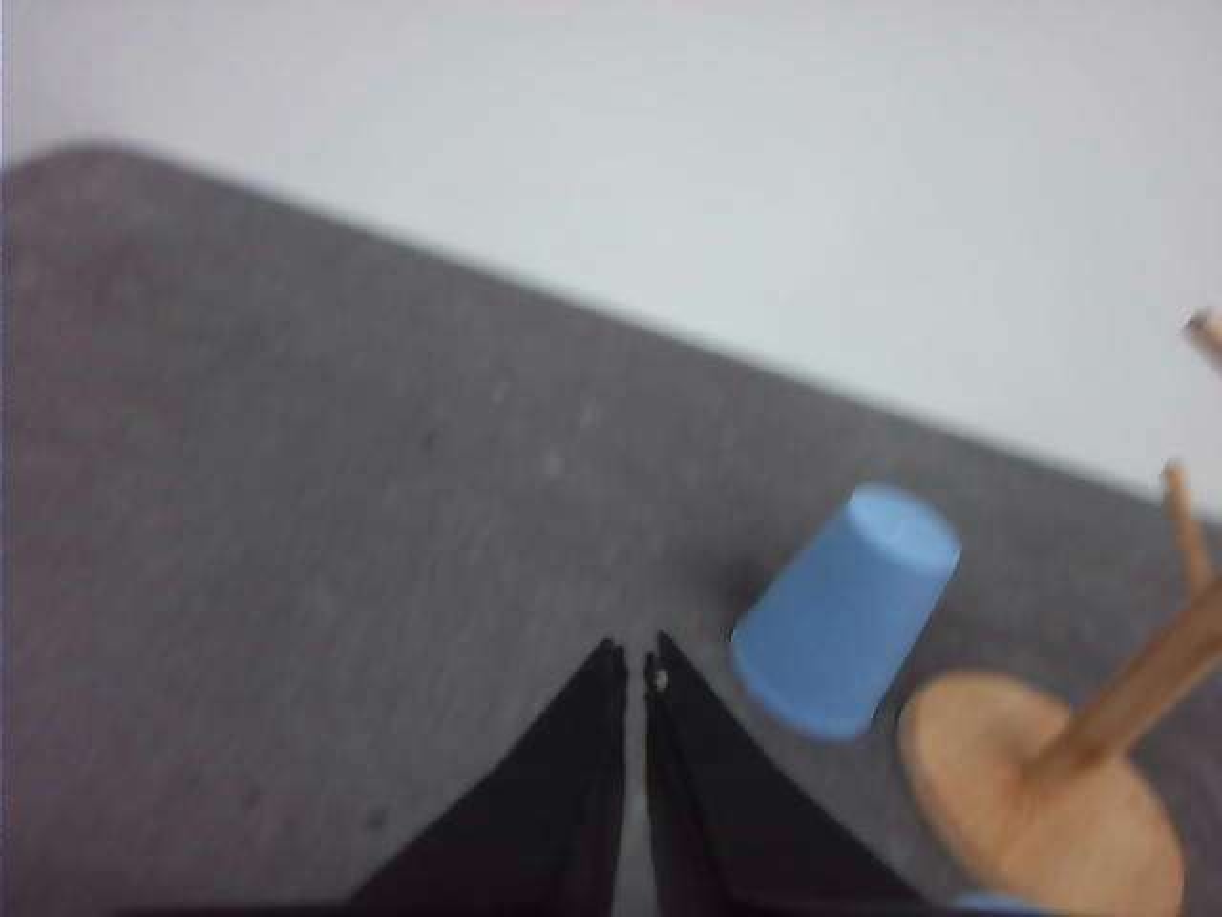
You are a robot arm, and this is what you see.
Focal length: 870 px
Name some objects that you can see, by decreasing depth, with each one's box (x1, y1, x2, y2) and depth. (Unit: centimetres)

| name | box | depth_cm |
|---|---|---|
| wooden mug rack | [899, 462, 1222, 917] | 43.7 |
| blue cup | [731, 483, 960, 739] | 42.2 |

